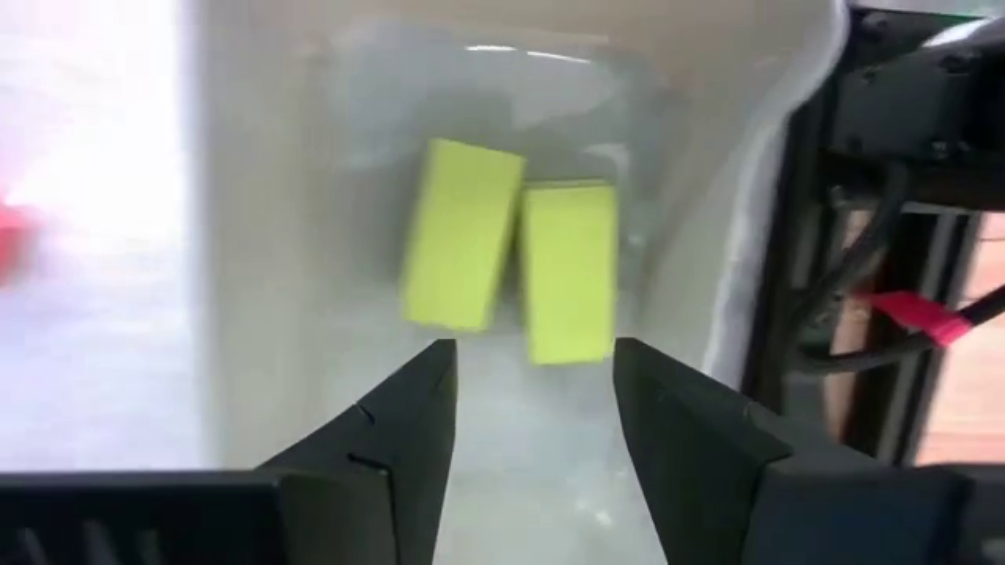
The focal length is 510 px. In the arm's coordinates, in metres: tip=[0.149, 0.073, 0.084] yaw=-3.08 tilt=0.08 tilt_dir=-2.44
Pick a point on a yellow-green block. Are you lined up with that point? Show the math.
Yellow-green block: pixel (462, 226)
Going straight down, the gripper lands at: (517, 274)
Gap right in the picture ~ -0.018 m
Gap up in the picture ~ 0.016 m
Picture right, in the arm's axes = (cos(yaw), sin(yaw)) = (cos(-3.08), sin(-3.08)) = (-0.998, -0.062)
Picture up, in the arm's axes = (-sin(yaw), cos(yaw)) = (0.062, -0.998)
Move = gap right * picture right + gap up * picture up = -0.018 * (-0.998, -0.062) + 0.016 * (0.062, -0.998) = (0.019, -0.015) m
Target = tip + move = (0.149, 0.073) + (0.019, -0.015) = (0.168, 0.058) m
Length of the move = sqrt(0.019**2 + (-0.015)**2) = 0.024 m
Lined up (within 0.02 m)? 0.024 >= 0.02, so no
